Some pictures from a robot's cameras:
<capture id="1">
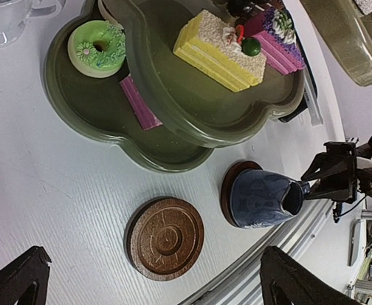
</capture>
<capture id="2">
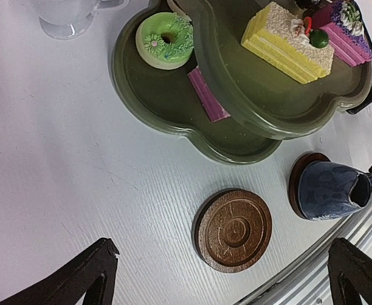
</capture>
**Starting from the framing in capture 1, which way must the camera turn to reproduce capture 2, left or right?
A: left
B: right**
A

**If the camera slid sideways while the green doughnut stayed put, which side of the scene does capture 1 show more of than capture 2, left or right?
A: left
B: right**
B

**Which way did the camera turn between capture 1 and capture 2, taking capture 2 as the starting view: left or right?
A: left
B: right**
B

